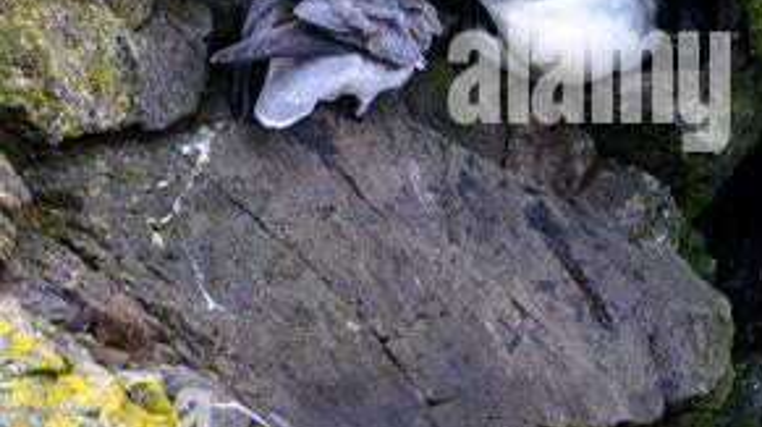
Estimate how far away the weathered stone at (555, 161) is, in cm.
773.4
